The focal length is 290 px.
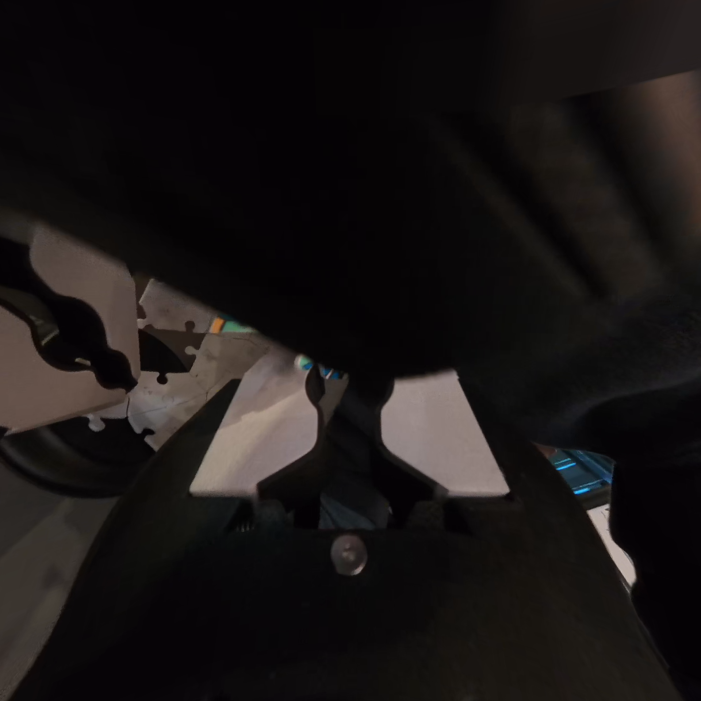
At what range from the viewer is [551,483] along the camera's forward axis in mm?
64

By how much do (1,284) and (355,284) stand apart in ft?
0.359

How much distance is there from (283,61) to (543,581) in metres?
0.076

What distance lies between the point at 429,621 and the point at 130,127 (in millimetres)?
66

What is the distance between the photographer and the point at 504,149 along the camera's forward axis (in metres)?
0.029

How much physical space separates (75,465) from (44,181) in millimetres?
132

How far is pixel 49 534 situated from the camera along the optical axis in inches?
4.08

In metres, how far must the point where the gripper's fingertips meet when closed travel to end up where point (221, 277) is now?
0.110

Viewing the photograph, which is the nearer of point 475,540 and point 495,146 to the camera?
point 495,146

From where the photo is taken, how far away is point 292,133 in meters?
0.025

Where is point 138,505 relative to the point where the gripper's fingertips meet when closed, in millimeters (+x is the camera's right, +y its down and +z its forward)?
(-43, 42, -83)

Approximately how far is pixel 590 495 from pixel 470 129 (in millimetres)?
735

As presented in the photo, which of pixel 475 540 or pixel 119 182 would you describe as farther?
pixel 475 540

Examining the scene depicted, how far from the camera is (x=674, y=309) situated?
106 mm

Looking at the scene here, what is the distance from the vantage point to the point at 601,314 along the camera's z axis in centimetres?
10.2

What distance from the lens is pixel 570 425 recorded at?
0.560 ft

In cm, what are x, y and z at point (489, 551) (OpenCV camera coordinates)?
(2.3, 3.4, 4.9)

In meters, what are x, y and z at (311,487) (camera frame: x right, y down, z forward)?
(-0.010, 0.034, 0.073)

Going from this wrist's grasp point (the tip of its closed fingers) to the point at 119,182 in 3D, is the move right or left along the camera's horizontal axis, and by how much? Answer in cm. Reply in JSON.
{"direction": "left", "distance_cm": 2.0}

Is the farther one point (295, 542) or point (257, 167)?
point (295, 542)

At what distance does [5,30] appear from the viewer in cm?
2.2

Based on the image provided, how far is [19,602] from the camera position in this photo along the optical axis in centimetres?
9.1

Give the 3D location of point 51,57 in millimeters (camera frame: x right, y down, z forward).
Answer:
(-22, -22, 22)

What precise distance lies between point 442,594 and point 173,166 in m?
0.062
